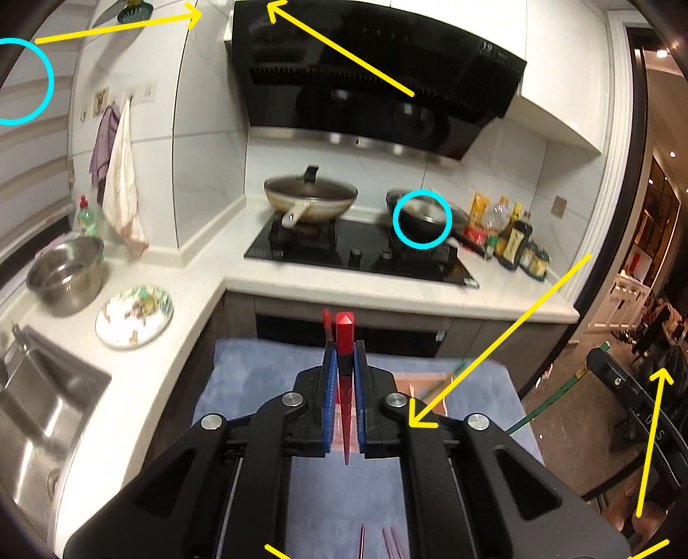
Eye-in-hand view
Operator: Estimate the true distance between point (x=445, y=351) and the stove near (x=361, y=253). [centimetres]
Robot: Around 44.0cm.
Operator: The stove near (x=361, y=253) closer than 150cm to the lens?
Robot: yes
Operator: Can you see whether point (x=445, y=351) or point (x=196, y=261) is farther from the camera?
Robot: Probably point (x=445, y=351).
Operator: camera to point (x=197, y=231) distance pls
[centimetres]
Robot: It's roughly 70.7cm from the lens.
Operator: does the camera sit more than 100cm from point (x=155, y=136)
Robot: no
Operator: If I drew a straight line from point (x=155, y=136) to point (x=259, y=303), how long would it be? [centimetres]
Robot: Just about 52.9cm.
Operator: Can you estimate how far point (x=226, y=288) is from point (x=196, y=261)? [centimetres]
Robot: Around 13.2cm, point to point.
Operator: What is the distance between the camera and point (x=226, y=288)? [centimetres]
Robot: 66.1cm or so.
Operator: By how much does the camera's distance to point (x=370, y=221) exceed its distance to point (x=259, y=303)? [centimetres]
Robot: Depth difference is 44.6cm.
